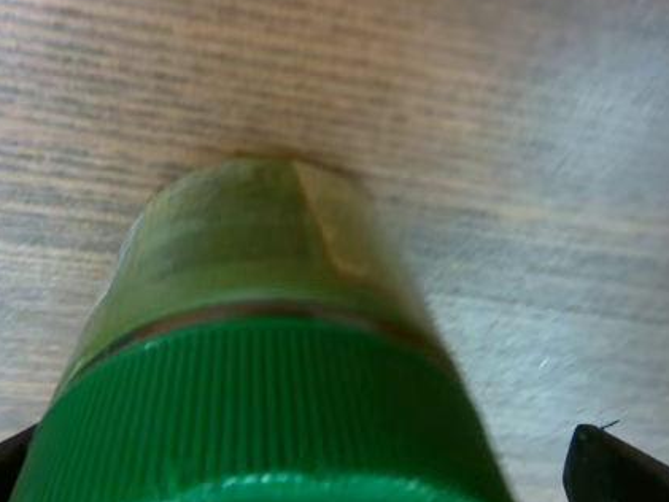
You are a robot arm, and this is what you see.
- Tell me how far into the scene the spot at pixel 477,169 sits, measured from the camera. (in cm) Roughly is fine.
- 12 centimeters
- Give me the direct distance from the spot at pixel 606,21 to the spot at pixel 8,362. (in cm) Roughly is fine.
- 17 centimeters
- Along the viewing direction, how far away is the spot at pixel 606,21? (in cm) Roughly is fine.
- 11 centimeters
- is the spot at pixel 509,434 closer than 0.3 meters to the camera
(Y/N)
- Y
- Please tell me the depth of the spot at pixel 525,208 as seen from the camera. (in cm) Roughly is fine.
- 13 centimeters
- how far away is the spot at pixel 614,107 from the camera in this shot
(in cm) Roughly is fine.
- 12 centimeters
